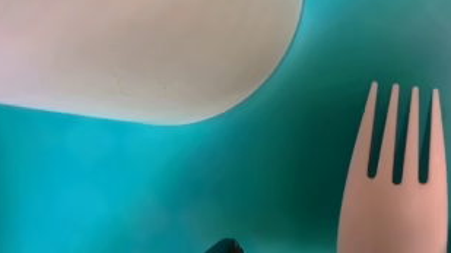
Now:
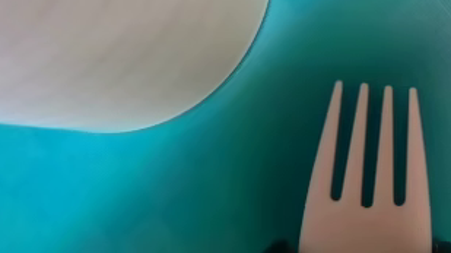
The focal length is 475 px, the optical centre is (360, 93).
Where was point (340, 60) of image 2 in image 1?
[361, 63]
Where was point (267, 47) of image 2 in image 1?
[299, 53]
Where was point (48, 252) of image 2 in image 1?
[119, 223]
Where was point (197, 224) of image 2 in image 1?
[242, 199]
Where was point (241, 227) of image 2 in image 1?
[279, 201]
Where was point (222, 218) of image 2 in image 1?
[263, 194]
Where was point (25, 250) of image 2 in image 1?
[99, 222]
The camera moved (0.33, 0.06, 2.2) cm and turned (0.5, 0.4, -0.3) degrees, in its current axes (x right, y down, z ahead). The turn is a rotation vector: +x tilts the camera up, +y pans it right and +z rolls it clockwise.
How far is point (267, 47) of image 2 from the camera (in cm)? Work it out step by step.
Match in image 1: (299, 53)
Lens distortion: small
With the camera's turn undone = (299, 53) rotated by (-0.5, -0.4, 0.3) degrees = (296, 57)
Disparity in x = 296 - 267 = 29 px
Pixels from centre = 296 - 360 = -64 px
Depth = (focal length · move right - pixels from centre · move ahead) / disparity = (475 · 0.33 - (-64) · 2.2) / 29 = (156.75 - (-140.8)) / 29 = 297.55 / 29 = 10.3 cm
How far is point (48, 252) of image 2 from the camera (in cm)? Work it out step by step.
Match in image 1: (119, 223)
Lens distortion: small
With the camera's turn undone = (119, 223) rotated by (-0.5, -0.4, 0.3) degrees = (114, 227)
Disparity in x = 114 - 48 = 66 px
Pixels from centre = 114 - 360 = -246 px
Depth = (focal length · move right - pixels from centre · move ahead) / disparity = (475 · 0.33 - (-246) · 2.2) / 66 = (156.75 - (-541.2)) / 66 = 697.95 / 66 = 10.6 cm
